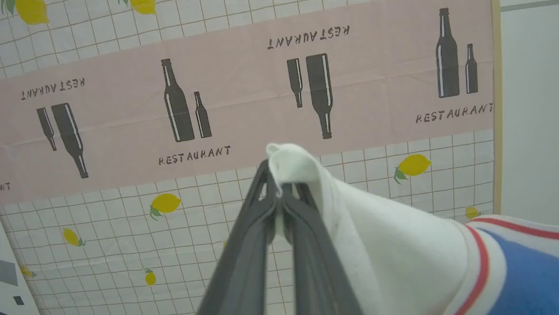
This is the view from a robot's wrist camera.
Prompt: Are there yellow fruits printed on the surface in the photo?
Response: Yes, there are.

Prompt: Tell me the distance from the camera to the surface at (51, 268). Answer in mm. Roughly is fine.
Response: Somewhere near 665 mm.

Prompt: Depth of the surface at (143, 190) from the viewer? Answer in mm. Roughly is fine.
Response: I'd estimate 606 mm.

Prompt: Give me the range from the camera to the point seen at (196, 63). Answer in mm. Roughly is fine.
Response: 536 mm, roughly.

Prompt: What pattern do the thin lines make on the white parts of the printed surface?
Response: A grid of squares

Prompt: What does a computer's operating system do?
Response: It manages the computer's hardware and lets other programs run.

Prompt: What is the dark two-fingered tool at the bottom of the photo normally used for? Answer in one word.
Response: Gripping

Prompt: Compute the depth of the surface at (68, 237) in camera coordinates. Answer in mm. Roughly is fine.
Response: Roughly 639 mm from the viewpoint.

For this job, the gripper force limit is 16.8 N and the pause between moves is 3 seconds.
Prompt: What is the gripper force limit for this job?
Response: 16.8 N

